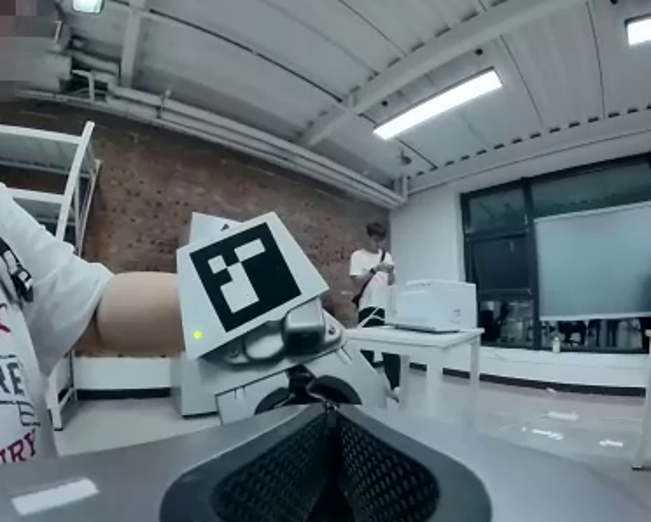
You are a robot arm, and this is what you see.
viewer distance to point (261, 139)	2.6m
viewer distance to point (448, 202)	3.5m
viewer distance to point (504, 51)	1.6m
